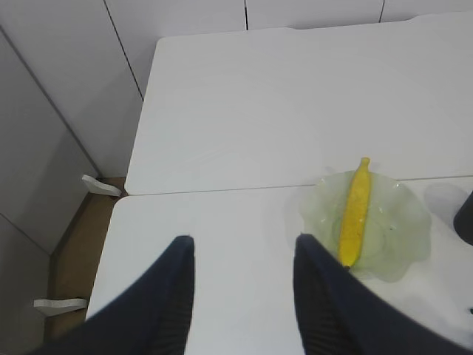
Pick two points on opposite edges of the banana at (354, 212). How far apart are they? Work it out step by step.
True size: about 3.7 cm
Edge pixels: (344, 210), (365, 214)
Apparent size = sqrt((365 - 344)^2 + (214 - 210)^2) = 21 px
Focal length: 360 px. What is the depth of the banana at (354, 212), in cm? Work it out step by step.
Depth = focal length * true size / apparent size = 360 * 3.7 / 21 = 63.4 cm
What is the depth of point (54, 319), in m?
1.32
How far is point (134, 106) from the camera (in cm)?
138.8
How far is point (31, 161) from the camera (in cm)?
129.6
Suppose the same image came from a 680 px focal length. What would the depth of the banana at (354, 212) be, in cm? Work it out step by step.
Depth = focal length * true size / apparent size = 680 * 3.7 / 21 = 119.8 cm
